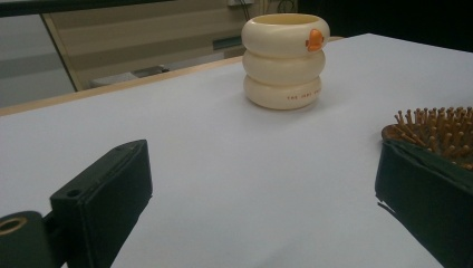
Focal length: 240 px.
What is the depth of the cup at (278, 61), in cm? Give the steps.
True size ~ 9.8 cm
Edge pixels: (242, 61), (325, 61)
Size in pixels = 325 - 242 = 83 px
Depth = focal length * true size / size in pixels = 240 * 9.8 / 83 = 28.3 cm
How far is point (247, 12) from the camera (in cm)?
153.7
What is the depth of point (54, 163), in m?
0.238
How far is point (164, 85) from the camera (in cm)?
39.5
